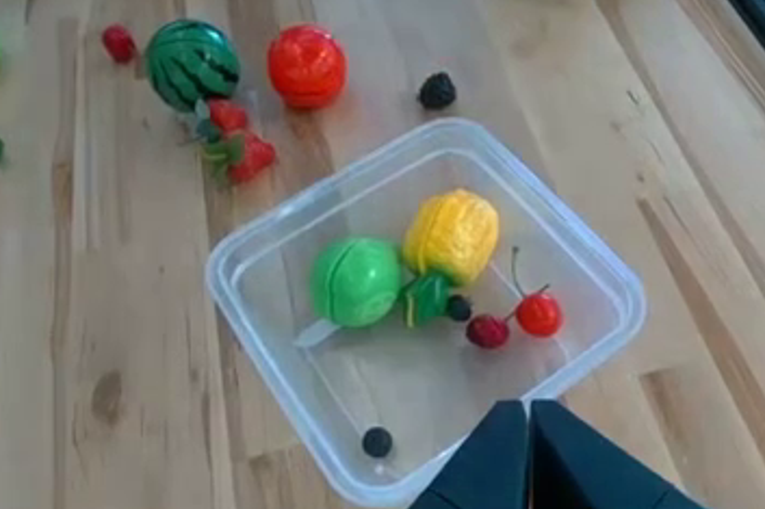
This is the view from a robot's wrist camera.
**Reading the picture like a line of English text, which of the red tomato-like ball near 306,59 or the small black berry near 436,92 would you reach first?**
the red tomato-like ball

**Sweeping across the picture rightward, which of the red tomato-like ball near 306,59 or the small black berry near 436,92 gets touched last?**
the small black berry

